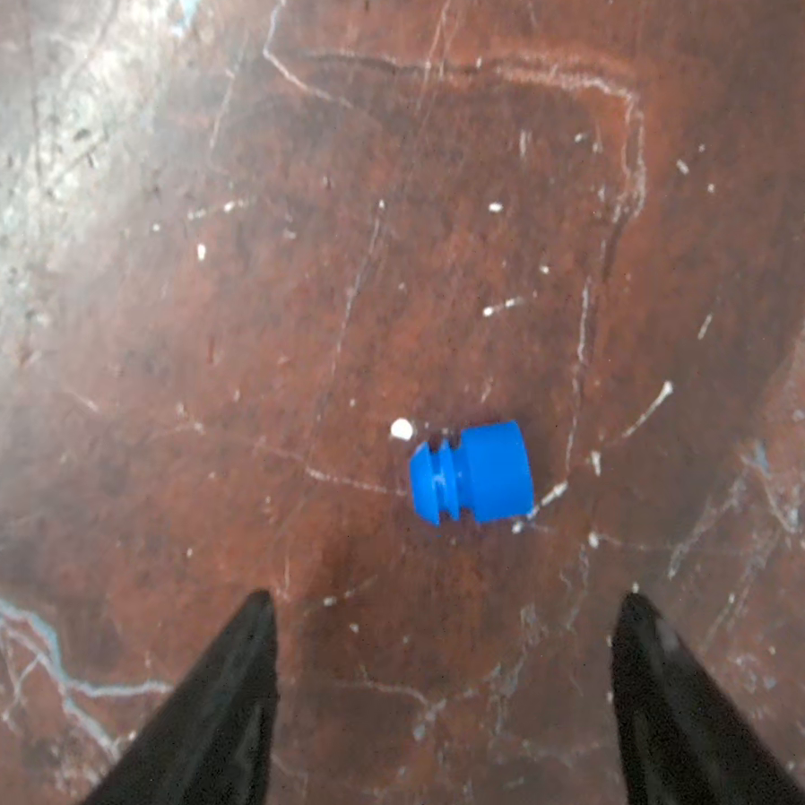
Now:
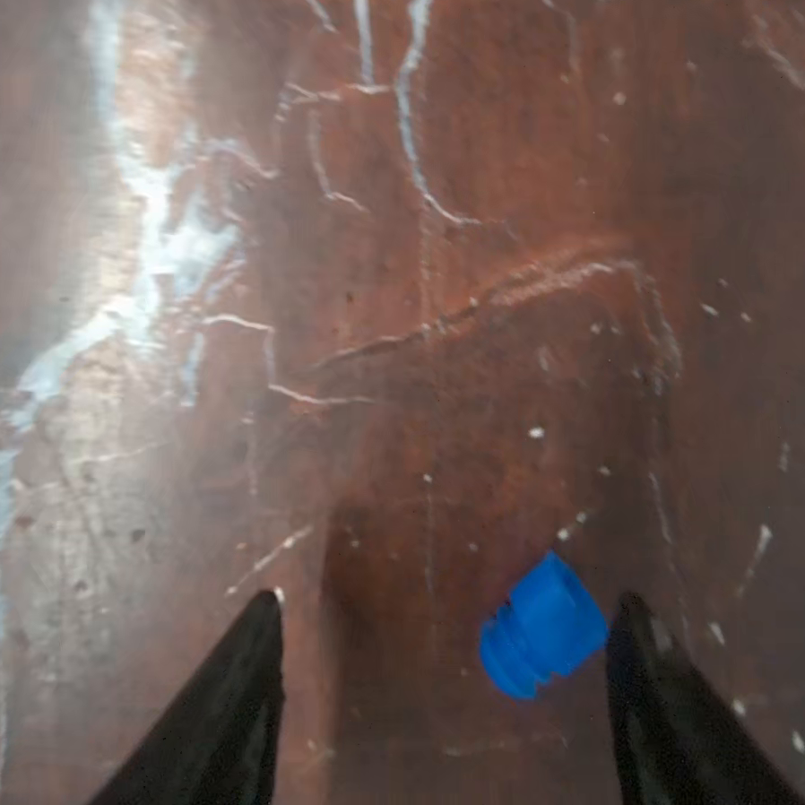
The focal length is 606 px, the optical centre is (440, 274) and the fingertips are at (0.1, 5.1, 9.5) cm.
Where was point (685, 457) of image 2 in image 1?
[619, 289]
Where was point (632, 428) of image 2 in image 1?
[581, 241]
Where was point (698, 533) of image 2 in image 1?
[609, 364]
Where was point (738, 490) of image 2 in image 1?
[656, 340]
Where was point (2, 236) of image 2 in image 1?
out of view
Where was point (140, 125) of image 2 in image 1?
out of view
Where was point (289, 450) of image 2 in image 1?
[259, 119]
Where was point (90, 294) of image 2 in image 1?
out of view
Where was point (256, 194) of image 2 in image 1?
out of view
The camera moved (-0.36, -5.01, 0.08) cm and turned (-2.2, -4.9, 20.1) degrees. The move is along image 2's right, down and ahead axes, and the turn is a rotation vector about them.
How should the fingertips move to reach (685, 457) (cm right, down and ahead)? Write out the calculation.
Same point in image 1: (619, 289)
Lens distortion: small
Without the rotation = (619, 289) rotated by (2.2, 4.9, -20.1) degrees = (666, 193)
Disparity in y = 193 − 457 = -264 px
Pixels from centre = 193 − 274 = -81 px
Depth = (focal length × move down − pixels from centre × move ahead) ÷ disparity = (606 × (-5.01) − (-81) × 0.08) ÷ (-264) = (-3036.06 − (-6.48)) ÷ (-264) = -3029.58 ÷ (-264) = 11.5 cm
Right of the camera ≈ 4.7 cm
Down from the camera ≈ 3.3 cm
From the fingertips = (right, down, depth) − fingertips = (4.7, 3.3, 11.5) − (0.1, 5.1, 9.5) = (4.6, -1.8, 2.0) cm
If I closed now, would that point be between the fingertips? no
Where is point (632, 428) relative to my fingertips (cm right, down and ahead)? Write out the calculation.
Same point in image 1: (581, 241)
Lens distortion: small
Without the rotation = (581, 241) rotated by (2.2, 4.9, -20.1) degrees = (612, 160)
Disparity in y = 160 − 428 = -268 px
Pixels from centre = 160 − 274 = -114 px
Depth = (focal length × move down − pixels from centre × move ahead) ÷ disparity = (606 × (-5.01) − (-114) × 0.08) ÷ (-268) = (-3036.06 − (-9.12)) ÷ (-268) = -3026.94 ÷ (-268) = 11.3 cm
Right of the camera ≈ 3.6 cm
Down from the camera ≈ 2.7 cm
From the fingertips = (right, down, depth) − fingertips = (3.6, 2.7, 11.3) − (0.1, 5.1, 9.5) = (3.5, -2.4, 1.8) cm
If I closed now, would that point be between the fingertips? no
